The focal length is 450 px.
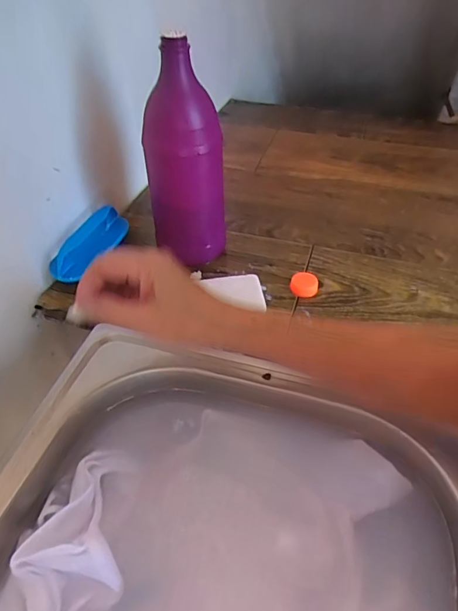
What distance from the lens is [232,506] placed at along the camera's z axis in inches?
15.03

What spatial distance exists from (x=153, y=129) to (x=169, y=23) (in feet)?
3.081

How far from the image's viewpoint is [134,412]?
461 millimetres

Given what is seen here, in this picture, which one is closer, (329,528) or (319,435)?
(329,528)

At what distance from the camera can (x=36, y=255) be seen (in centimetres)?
52.2

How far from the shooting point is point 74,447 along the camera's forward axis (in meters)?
0.427

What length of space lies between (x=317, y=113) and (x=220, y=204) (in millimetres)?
518

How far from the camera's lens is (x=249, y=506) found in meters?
0.381

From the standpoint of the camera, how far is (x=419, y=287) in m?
0.541

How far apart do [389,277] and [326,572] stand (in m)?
0.337

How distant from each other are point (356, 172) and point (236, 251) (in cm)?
29.0

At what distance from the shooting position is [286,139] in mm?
833

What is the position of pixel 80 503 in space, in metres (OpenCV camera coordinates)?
(-0.120, 0.160, 0.368)

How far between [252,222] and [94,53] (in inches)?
11.05

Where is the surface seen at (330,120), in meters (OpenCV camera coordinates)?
(0.206, -0.376, 0.924)

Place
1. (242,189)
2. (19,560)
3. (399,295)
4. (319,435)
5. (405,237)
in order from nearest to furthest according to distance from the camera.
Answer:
(19,560), (319,435), (399,295), (405,237), (242,189)

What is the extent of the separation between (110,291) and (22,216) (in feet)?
0.703

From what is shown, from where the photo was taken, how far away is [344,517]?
0.383 metres

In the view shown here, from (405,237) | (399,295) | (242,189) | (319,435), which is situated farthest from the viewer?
(242,189)

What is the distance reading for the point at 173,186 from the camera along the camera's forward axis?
1.623ft

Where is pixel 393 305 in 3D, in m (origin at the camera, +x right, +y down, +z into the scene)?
(0.188, 0.000, 0.520)

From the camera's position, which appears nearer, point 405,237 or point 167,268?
point 167,268

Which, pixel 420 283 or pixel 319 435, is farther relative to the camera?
pixel 420 283
